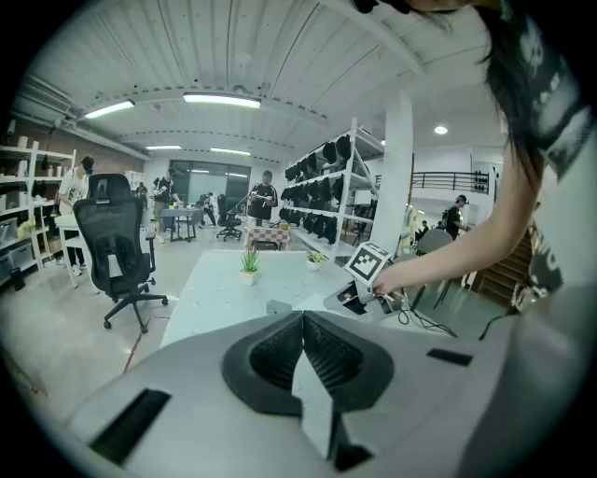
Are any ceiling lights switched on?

Yes, several ceiling lights are glowing.

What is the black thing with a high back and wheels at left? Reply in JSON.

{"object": "office chair"}

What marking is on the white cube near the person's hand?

It has a black-and-white square pattern like a fiducial marker.

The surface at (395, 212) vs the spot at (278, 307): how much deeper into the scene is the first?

102 cm, approximately.

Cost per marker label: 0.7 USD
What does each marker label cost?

0.7 USD

